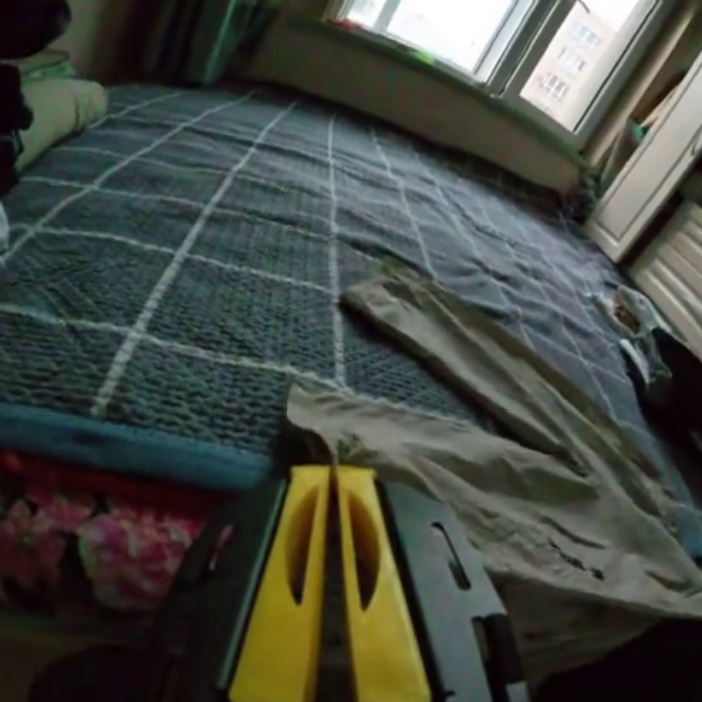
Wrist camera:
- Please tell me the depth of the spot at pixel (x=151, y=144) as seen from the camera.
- approx. 82.4 cm
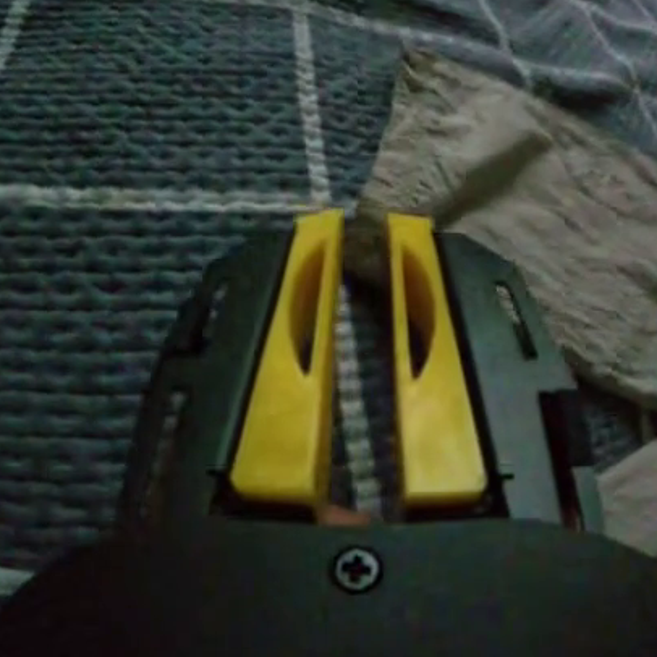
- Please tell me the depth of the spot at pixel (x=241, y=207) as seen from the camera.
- approx. 23.1 cm
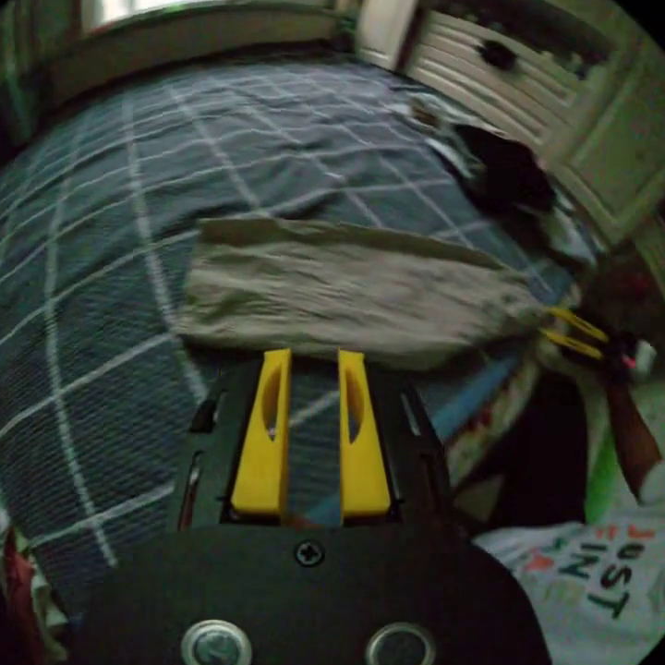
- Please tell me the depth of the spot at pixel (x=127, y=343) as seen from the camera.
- approx. 28.9 cm
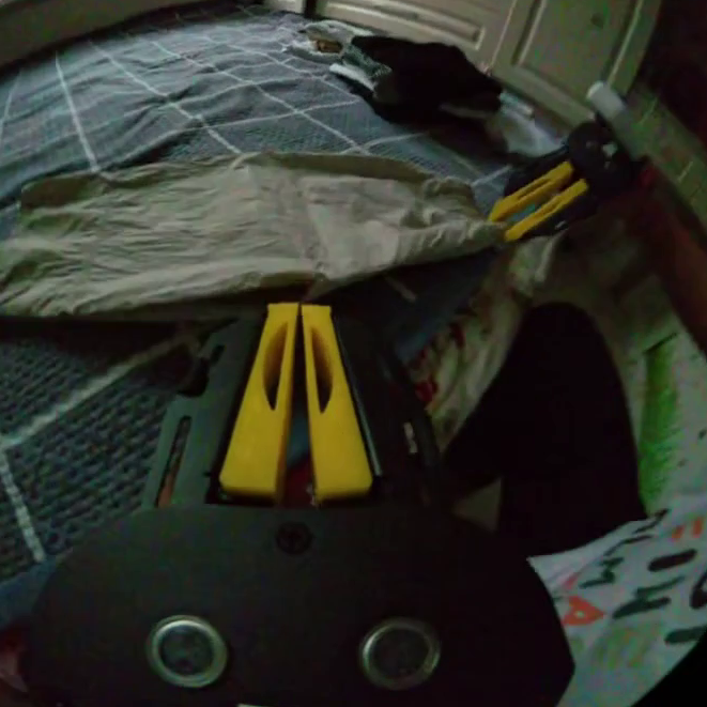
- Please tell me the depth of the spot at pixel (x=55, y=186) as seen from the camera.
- approx. 22.8 cm
